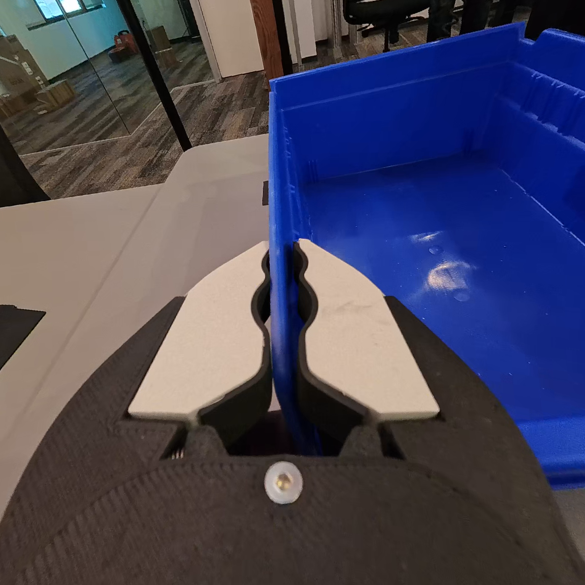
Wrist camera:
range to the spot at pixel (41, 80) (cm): 396.8
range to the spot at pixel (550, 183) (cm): 22.7
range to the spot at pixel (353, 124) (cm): 28.5
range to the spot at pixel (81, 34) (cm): 419.3
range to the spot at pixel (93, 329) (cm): 24.7
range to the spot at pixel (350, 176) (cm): 32.0
